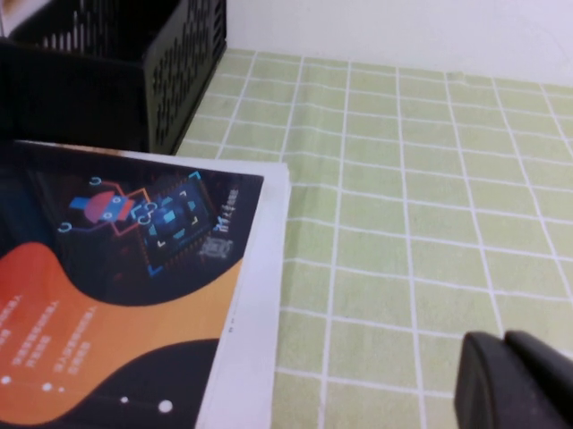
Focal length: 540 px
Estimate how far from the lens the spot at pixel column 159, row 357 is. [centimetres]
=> The depth is 21.5 centimetres.
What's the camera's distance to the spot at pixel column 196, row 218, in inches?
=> It's 11.2 inches away.
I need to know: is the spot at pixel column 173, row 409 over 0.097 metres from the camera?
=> yes
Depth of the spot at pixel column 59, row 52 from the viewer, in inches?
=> 12.2 inches.
